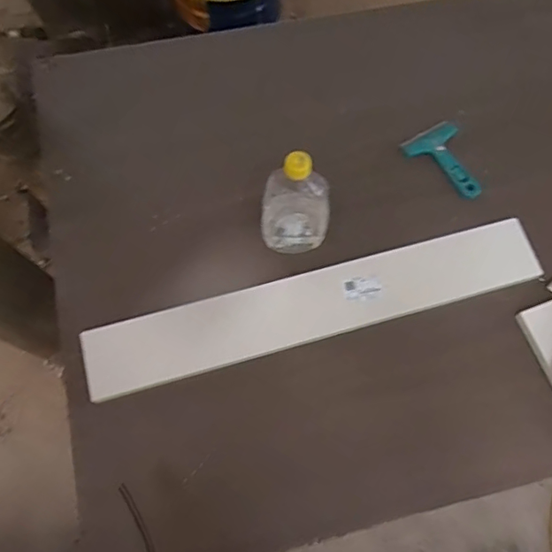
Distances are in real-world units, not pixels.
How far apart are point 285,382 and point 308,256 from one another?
0.192 m

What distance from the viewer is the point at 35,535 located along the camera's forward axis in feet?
4.005

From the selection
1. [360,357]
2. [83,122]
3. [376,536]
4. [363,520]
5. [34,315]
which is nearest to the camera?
[363,520]

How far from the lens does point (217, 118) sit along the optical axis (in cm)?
86.6

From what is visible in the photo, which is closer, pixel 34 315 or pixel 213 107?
pixel 213 107

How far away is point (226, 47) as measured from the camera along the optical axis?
913 mm

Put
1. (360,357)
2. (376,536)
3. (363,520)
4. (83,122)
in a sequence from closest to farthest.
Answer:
(363,520), (360,357), (83,122), (376,536)

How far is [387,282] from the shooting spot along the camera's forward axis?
0.741 metres

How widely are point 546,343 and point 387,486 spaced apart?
301mm

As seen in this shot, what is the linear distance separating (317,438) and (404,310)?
220 millimetres

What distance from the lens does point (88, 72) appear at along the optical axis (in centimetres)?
85.9

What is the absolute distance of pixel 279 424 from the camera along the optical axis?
26.77 inches

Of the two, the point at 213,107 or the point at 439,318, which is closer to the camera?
the point at 439,318

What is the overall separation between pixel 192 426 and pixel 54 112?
0.545 meters

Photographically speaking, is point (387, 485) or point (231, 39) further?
point (231, 39)

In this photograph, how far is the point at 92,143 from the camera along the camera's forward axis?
0.831m

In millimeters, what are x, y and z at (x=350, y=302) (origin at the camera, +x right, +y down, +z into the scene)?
(109, 40, 729)

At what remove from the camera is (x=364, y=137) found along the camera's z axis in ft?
2.809

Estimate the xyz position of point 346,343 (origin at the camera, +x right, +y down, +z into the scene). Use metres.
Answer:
(0.100, 0.096, 0.707)

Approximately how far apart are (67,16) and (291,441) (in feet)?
5.061

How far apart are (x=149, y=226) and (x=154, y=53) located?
0.316 meters

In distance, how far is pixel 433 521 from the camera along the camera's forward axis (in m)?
1.192

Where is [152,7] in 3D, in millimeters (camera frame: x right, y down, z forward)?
(-382, -837, 1680)
